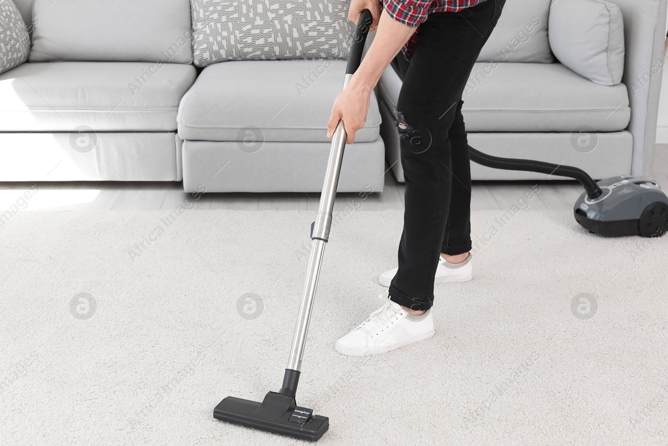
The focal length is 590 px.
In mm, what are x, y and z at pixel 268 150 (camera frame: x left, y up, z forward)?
(243, 269, 2211)

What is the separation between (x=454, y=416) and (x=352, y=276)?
2.11 feet

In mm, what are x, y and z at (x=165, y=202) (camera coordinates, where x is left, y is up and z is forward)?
(644, 78, 2271)

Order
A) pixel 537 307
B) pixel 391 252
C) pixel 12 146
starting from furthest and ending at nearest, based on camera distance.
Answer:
1. pixel 12 146
2. pixel 391 252
3. pixel 537 307

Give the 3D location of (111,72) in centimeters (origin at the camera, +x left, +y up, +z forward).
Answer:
(89, 60, 237)

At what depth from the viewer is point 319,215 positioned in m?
1.15

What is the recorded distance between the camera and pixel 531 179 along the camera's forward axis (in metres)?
2.43

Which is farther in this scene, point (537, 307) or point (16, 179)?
point (16, 179)

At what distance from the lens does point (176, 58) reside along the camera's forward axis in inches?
104

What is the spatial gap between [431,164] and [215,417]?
68 cm

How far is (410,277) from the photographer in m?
1.36

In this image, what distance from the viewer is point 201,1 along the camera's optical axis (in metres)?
2.67

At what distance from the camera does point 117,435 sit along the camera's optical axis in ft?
3.68

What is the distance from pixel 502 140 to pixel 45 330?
1.74 metres

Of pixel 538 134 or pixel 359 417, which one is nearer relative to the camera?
pixel 359 417

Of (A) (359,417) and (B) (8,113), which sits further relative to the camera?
(B) (8,113)

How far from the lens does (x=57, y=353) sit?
4.50 ft

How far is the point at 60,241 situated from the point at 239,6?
1319 mm

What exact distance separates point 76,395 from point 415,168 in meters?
0.85

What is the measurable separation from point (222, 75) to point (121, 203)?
635 millimetres

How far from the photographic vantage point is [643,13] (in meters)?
2.27

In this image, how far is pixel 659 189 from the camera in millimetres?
2033

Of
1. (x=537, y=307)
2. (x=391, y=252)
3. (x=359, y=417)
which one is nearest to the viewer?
(x=359, y=417)
